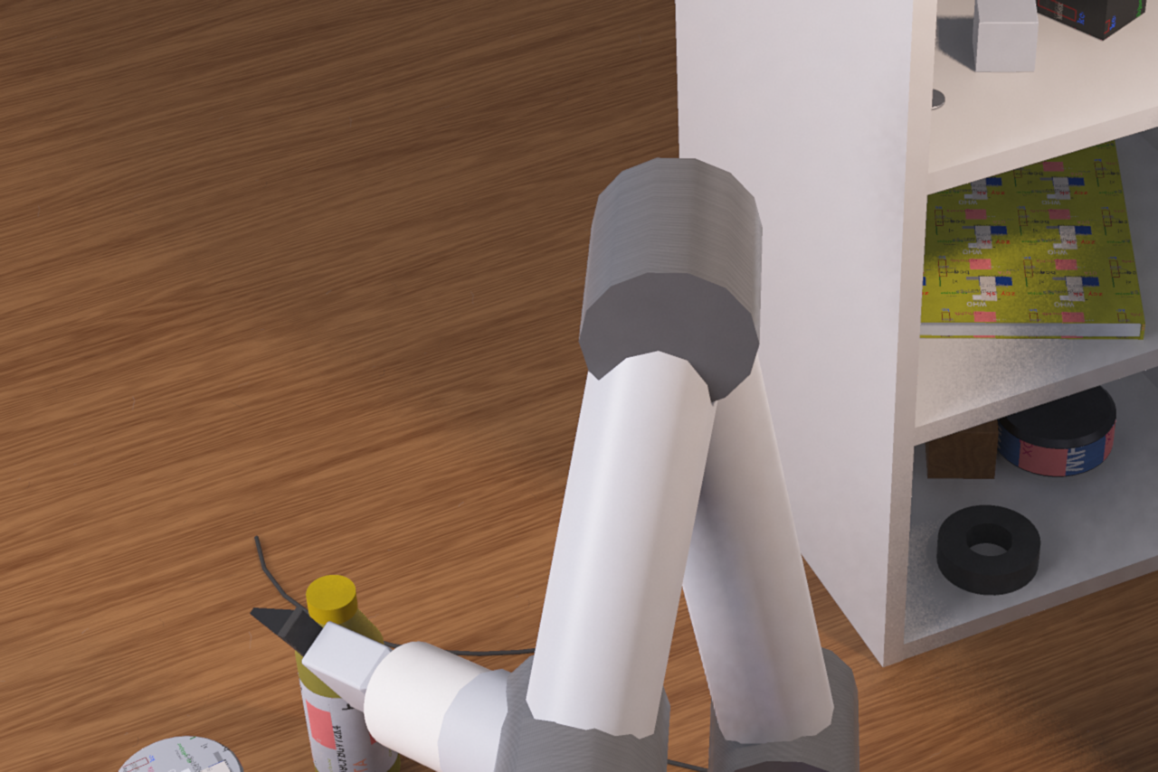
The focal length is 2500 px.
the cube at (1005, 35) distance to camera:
1.46 m
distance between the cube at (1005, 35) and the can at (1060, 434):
0.38 m
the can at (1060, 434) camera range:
1.74 m
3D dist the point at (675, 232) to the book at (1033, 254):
0.50 m
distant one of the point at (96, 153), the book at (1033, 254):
the point at (96, 153)
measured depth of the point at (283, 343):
1.94 m
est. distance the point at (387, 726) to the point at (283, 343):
0.68 m
